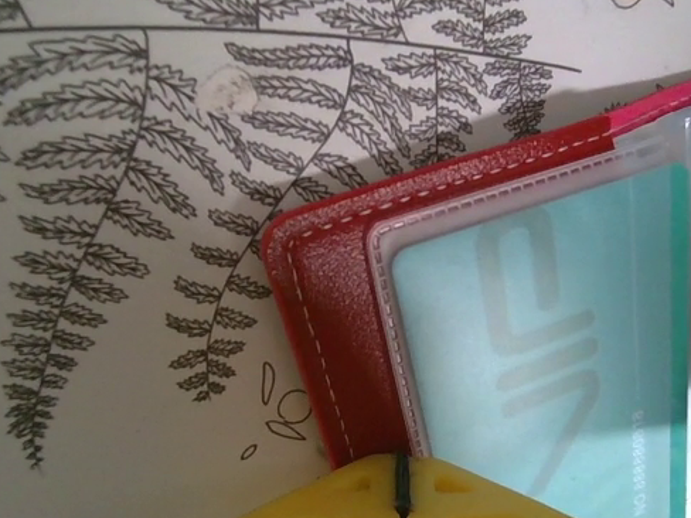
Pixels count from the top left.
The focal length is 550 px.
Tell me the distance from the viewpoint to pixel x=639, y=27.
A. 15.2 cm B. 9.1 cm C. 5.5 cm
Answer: B
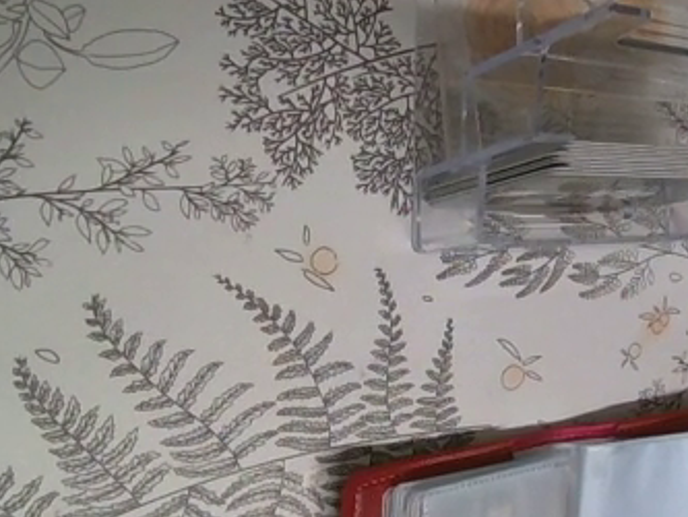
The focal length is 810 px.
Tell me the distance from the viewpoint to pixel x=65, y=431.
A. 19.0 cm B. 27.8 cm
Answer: A
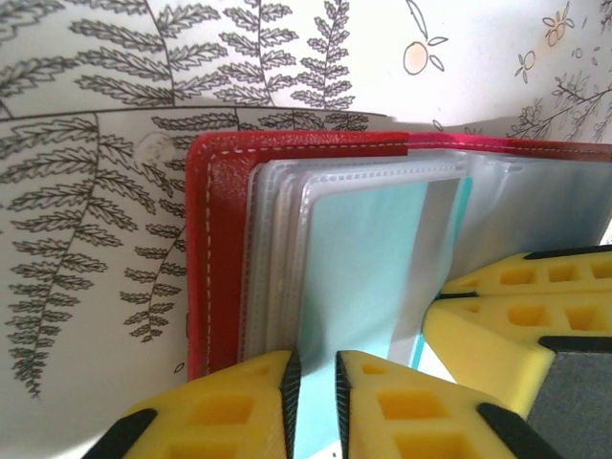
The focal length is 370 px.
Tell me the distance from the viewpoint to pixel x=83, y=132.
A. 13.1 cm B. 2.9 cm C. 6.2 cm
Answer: C
